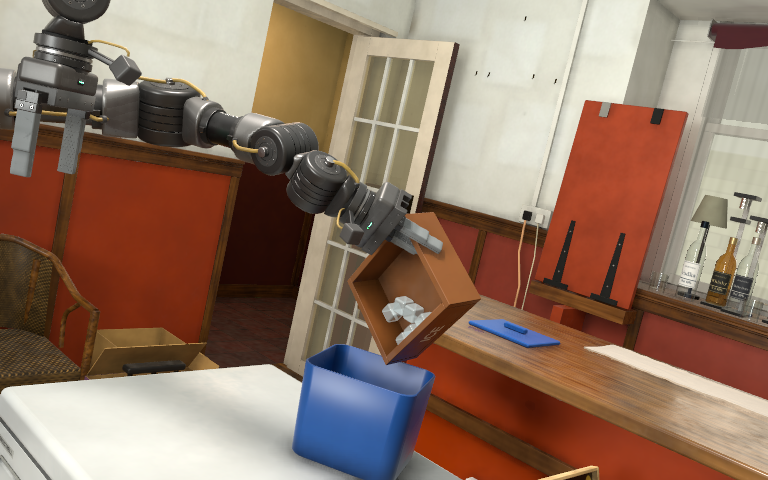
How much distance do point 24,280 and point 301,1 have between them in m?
1.866

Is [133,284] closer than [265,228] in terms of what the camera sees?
Yes

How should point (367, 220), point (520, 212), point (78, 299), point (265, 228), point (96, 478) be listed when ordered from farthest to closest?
point (265, 228)
point (520, 212)
point (78, 299)
point (367, 220)
point (96, 478)

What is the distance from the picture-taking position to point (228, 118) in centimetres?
109.0

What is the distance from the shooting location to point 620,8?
3.024 m

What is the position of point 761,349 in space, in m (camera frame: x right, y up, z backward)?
(1.404, -0.407, -2.558)

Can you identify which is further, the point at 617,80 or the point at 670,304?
the point at 617,80

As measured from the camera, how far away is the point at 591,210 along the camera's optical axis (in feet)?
9.669

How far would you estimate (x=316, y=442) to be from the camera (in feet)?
3.580

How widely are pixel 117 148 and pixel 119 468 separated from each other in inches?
83.04

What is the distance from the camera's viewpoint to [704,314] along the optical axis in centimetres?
268.0

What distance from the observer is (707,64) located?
10.165 feet

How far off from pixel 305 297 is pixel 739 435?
286.5cm

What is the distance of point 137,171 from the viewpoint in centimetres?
290.8

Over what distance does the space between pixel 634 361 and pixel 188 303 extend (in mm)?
2125

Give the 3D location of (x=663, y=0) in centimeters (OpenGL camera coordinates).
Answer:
(120.5, 103.3, -296.5)

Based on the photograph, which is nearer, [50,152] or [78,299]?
[78,299]

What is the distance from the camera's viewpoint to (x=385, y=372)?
1.215m

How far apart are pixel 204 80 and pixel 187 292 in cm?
97.9

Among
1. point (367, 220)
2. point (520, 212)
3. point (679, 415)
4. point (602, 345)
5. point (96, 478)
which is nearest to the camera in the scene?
point (96, 478)

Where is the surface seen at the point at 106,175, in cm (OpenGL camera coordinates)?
(-113.7, 26.4, -281.7)

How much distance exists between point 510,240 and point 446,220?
1.328 feet

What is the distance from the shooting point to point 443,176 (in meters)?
3.628
